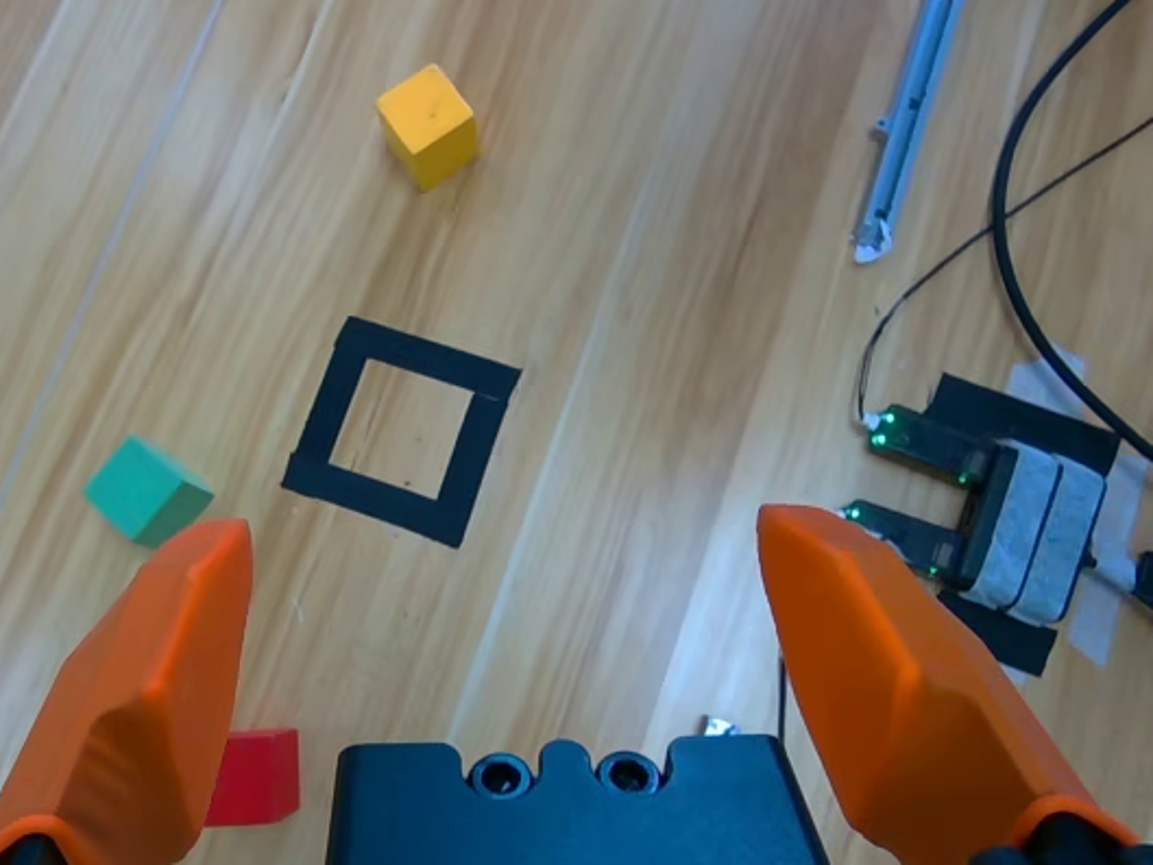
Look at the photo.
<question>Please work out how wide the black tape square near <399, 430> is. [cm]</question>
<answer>10 cm</answer>
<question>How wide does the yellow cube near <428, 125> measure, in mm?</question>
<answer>47 mm</answer>
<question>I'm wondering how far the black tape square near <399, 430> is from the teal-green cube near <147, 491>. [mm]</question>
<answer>133 mm</answer>
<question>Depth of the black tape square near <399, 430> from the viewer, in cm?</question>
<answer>46 cm</answer>
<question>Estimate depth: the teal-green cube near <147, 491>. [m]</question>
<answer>0.43 m</answer>
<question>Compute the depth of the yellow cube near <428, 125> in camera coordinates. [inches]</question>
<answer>18 in</answer>
